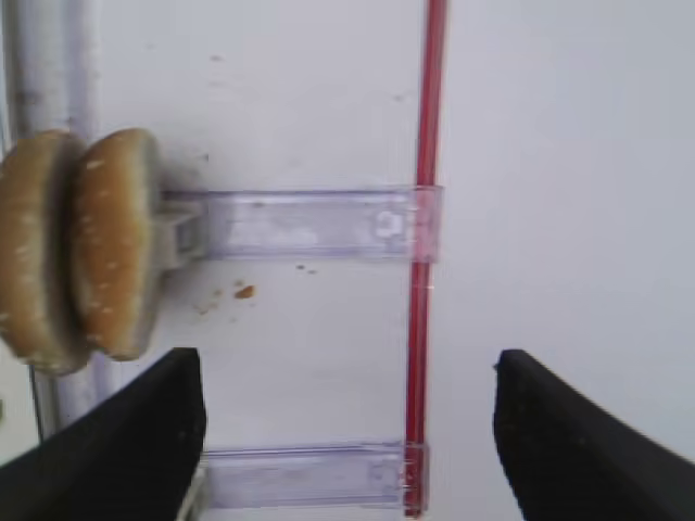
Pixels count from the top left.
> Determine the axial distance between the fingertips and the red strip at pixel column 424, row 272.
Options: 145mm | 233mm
145mm
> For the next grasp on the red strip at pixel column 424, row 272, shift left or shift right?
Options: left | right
right
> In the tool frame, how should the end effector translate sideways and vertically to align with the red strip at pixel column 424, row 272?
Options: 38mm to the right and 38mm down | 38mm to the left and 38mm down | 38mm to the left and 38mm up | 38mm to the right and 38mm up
38mm to the right and 38mm down
